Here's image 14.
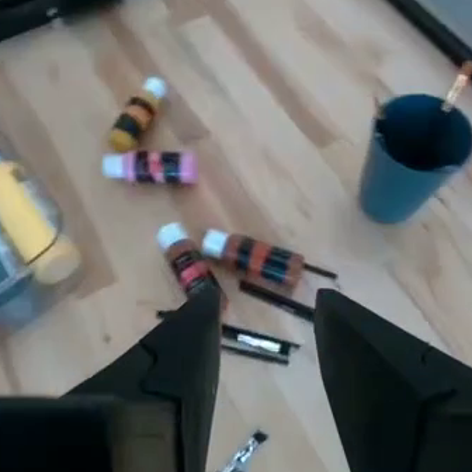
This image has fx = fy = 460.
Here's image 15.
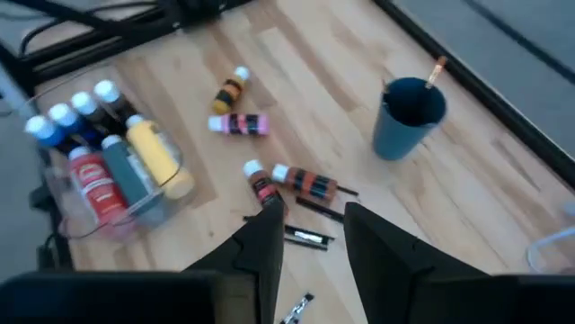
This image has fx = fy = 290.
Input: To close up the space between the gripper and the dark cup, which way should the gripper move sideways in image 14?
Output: Right
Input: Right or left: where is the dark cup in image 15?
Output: Right
